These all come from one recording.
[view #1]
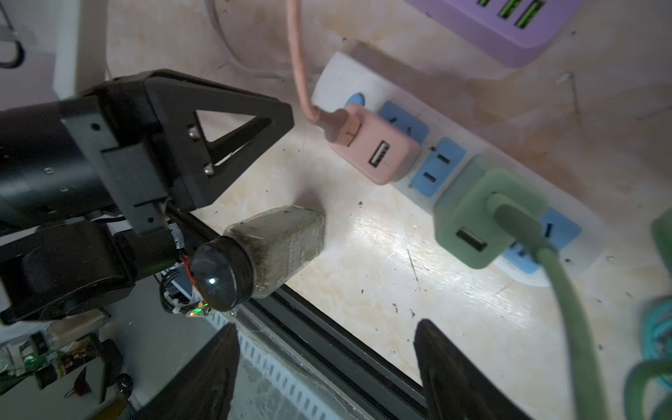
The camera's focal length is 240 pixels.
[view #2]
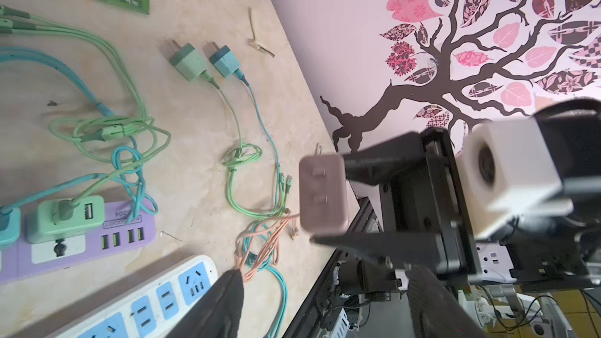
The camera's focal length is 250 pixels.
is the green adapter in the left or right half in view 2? left
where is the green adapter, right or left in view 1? right
